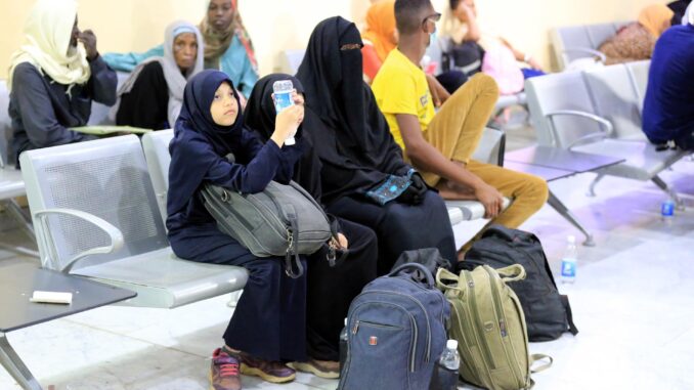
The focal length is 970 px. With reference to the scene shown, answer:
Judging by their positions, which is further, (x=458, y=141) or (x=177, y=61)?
(x=177, y=61)

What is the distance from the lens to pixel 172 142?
308 cm

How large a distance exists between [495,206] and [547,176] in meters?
0.48

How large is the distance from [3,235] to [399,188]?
8.04 ft

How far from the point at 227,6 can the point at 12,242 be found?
1.81 m

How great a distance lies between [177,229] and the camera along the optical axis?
3189 millimetres

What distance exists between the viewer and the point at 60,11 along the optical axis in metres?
4.40

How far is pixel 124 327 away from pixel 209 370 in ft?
2.05

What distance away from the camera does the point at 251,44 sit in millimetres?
5812

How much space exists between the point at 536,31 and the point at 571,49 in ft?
1.28

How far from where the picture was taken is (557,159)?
4.82 metres

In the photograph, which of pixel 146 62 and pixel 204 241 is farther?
pixel 146 62

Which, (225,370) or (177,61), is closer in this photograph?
(225,370)

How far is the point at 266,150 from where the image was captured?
2.99 m

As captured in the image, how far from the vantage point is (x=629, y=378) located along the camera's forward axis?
327 centimetres

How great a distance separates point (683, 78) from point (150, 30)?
9.93ft

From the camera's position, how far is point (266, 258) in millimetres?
3049

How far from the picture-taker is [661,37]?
5230mm

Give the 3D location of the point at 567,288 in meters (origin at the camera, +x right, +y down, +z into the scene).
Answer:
(0.97, 0.41, 4.23)

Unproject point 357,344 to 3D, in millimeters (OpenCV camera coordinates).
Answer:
(32, 444, 2871)

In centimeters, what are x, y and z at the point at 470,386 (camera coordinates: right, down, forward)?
(41, 64, 323)

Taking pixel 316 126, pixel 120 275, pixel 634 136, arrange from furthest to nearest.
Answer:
pixel 634 136 > pixel 316 126 > pixel 120 275

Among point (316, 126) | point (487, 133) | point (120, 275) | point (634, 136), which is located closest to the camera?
point (120, 275)
